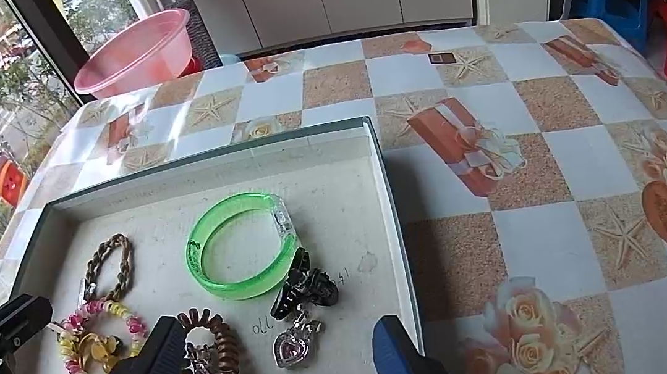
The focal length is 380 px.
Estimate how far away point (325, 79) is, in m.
0.340
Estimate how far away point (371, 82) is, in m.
0.317
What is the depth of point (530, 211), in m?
0.199
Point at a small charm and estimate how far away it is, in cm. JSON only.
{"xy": [292, 345], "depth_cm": 19.5}
